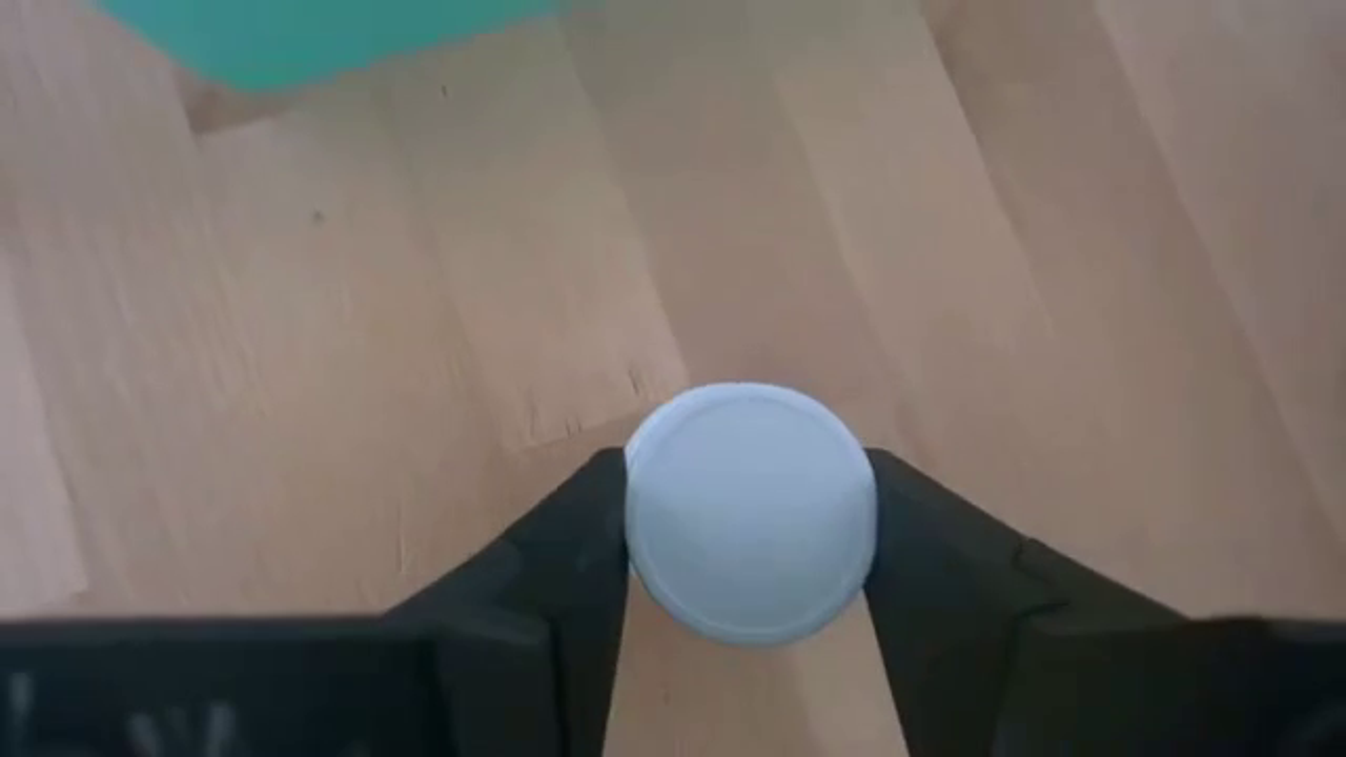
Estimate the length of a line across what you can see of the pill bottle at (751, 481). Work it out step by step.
Real span ≈ 3.5 cm
Endpoints: (751, 383), (751, 644)
Span in pixels = 644 − 383 = 261 px
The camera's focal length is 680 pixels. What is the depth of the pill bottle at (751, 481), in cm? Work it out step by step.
Depth = focal length × real span / span in pixels = 680 × 3.5 / 261 = 9.1 cm
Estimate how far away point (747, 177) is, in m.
0.172
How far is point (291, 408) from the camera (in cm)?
15.7
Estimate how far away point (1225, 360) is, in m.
0.173
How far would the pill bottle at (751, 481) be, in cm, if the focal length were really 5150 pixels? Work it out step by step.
Depth = focal length × real span / span in pixels = 5150 × 3.5 / 261 = 69.1 cm
